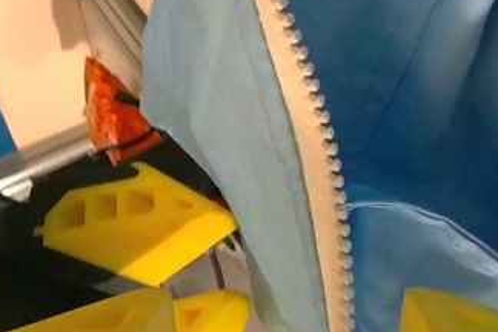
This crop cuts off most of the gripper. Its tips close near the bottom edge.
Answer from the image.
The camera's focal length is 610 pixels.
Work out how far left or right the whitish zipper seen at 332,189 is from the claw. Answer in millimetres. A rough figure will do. 9 to the right
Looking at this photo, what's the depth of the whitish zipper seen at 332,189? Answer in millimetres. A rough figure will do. 123
